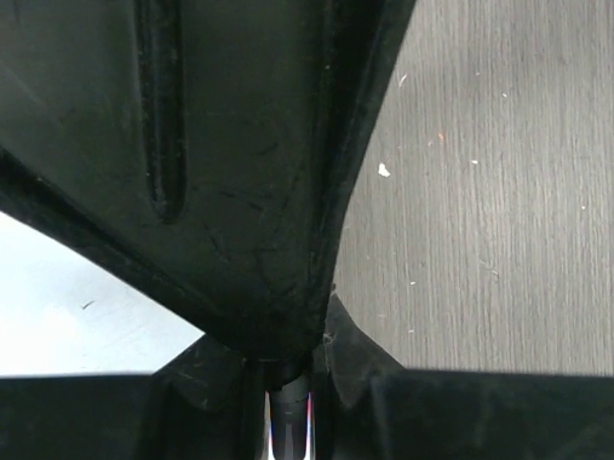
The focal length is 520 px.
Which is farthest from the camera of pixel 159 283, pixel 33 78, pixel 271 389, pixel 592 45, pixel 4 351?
pixel 592 45

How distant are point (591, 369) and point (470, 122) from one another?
0.19 metres

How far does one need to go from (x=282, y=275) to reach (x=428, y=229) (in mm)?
310

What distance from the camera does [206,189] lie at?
0.213 ft

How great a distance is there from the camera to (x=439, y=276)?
0.37m

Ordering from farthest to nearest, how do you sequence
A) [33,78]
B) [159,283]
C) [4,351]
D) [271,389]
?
[4,351], [271,389], [159,283], [33,78]

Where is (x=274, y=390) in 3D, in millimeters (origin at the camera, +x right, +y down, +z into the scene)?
(-7, 32, 105)

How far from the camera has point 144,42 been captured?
0.176 ft

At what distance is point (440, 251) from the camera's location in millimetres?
373

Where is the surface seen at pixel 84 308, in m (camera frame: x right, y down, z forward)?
(-0.122, 0.043, 0.284)

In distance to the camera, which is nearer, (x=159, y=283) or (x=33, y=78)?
(x=33, y=78)

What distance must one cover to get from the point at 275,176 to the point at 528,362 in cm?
35.2

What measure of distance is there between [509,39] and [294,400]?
334mm

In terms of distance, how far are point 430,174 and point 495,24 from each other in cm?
11.2

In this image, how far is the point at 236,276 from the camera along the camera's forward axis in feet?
0.24

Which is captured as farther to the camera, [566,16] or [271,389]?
[566,16]

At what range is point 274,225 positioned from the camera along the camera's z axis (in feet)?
0.23

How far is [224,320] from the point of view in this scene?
0.264 ft

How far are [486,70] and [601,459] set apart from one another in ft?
1.22

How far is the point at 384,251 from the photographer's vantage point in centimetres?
37.9

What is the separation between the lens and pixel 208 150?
0.06m

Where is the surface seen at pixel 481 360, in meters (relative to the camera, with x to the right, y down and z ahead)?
(0.123, 0.092, 0.370)
